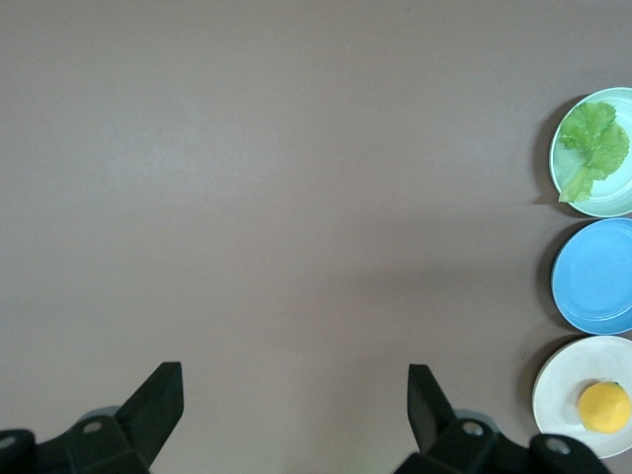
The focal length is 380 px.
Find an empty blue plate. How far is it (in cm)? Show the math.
Pixel: (592, 276)
Edges: (591, 223), (591, 333)
Apparent span = 333 - 223 = 110 px
Real span ≈ 19.0 cm
Distance = focal length * real span / apparent span = 380 * 19.0 / 110 = 65.6 cm
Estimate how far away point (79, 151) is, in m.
0.596
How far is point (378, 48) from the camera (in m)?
0.586
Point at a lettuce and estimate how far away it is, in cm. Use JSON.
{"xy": [592, 149], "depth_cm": 60.2}
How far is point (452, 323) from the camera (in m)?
0.657
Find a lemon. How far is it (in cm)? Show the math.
Pixel: (603, 406)
Edges: (604, 381), (604, 433)
Apparent span = 433 - 381 = 52 px
Real span ≈ 8.2 cm
Distance = focal length * real span / apparent span = 380 * 8.2 / 52 = 59.9 cm
